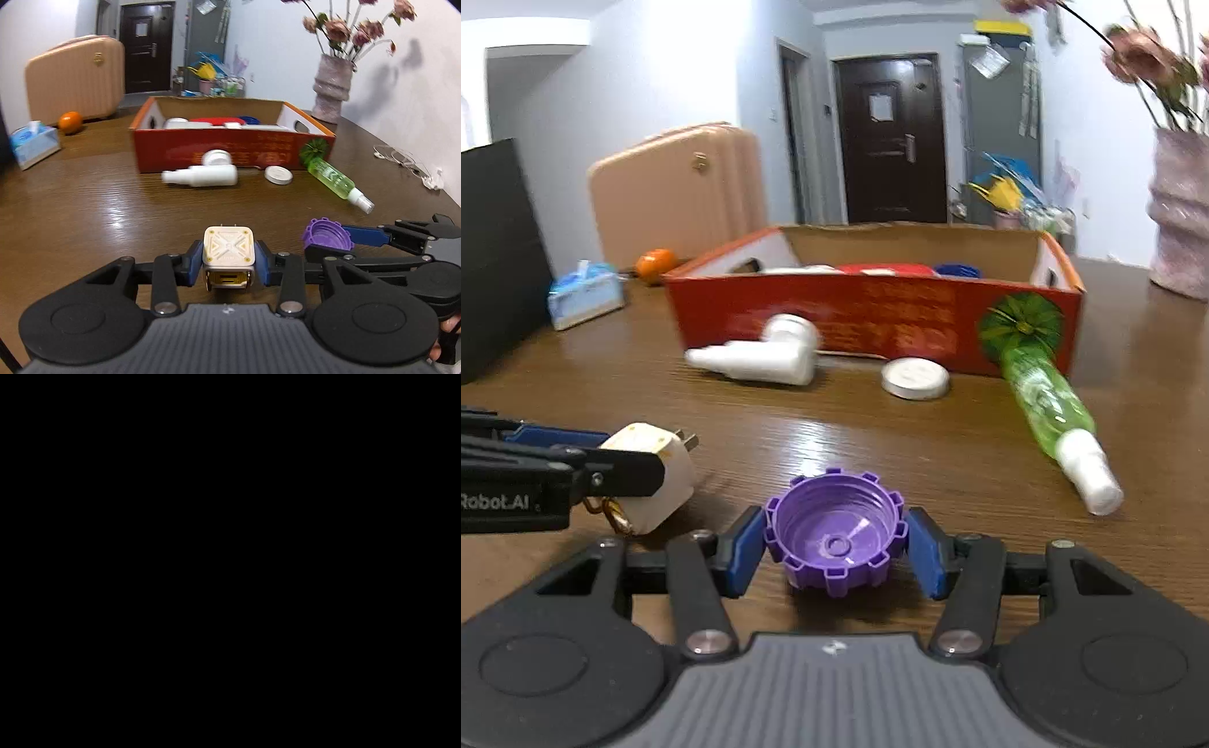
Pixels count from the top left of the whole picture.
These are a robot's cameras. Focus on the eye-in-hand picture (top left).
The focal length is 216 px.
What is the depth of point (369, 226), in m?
0.258
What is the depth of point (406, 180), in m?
0.398
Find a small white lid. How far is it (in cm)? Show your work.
Position in the image: (278, 174)
Opposite edges: (264, 171), (291, 179)
Span in the image = √((291 − 264)² + (179 − 171)²) = 28 px
Physical span ≈ 4.4 cm
Depth = focal length × physical span / span in the image = 216 × 4.4 / 28 = 33.9 cm
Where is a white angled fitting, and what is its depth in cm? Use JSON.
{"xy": [202, 176], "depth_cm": 27.7}
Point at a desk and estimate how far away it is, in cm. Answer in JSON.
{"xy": [86, 207], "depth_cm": 23.4}
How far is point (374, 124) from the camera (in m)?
0.666
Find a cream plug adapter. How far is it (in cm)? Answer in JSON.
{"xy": [229, 250], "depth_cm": 14.2}
